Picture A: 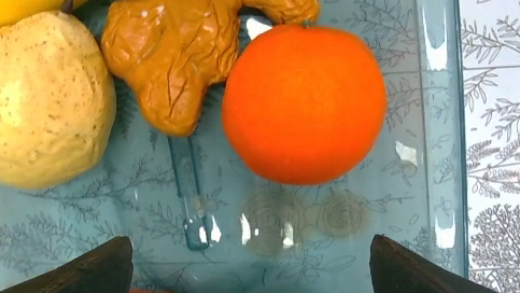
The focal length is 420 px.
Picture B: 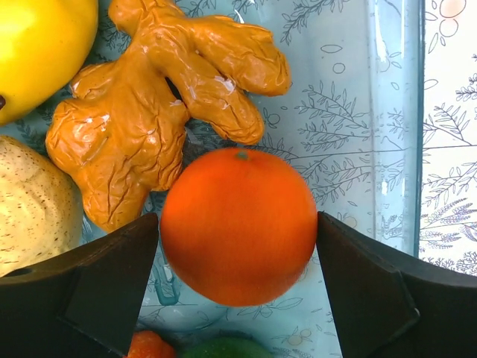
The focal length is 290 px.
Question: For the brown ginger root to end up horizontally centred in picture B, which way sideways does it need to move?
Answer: right

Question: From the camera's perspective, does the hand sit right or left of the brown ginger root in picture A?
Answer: right

